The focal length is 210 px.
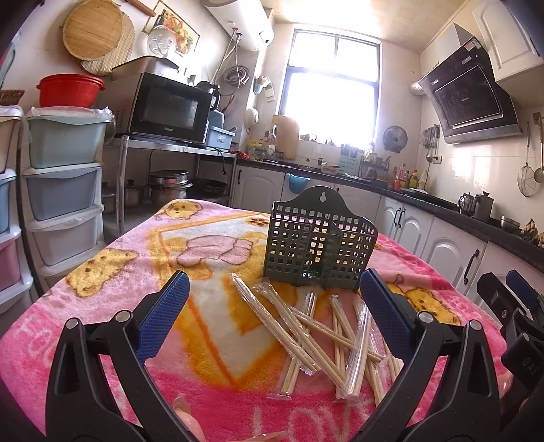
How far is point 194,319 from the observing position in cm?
21.8

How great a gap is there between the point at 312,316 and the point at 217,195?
1455 millimetres

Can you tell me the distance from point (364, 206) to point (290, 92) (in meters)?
1.574

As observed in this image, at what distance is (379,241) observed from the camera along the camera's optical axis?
66.3 centimetres

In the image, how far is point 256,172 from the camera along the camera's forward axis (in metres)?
1.720

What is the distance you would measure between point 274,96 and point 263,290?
2.293m

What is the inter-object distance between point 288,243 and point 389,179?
1.994 m

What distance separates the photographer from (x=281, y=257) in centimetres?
32.7

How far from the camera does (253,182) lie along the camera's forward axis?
1.741m

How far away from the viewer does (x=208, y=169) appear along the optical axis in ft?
5.912

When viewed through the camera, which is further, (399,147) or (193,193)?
(399,147)

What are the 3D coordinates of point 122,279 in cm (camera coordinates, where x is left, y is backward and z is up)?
(22.1, -24.4, -9.3)

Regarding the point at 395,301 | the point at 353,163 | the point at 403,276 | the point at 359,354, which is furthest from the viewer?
the point at 353,163

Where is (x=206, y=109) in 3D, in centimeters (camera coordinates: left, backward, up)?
(31.1, -88.1, 51.8)

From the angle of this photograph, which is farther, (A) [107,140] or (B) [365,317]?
(A) [107,140]

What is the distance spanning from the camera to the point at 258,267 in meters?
0.376

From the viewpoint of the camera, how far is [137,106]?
0.601 meters

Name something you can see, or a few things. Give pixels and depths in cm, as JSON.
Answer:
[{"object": "pink cartoon-bear blanket", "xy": [101, 303], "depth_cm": 18.3}, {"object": "microwave", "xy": [166, 109], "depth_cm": 71.6}, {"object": "dark green perforated utensil holder", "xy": [320, 248], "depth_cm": 33.4}]
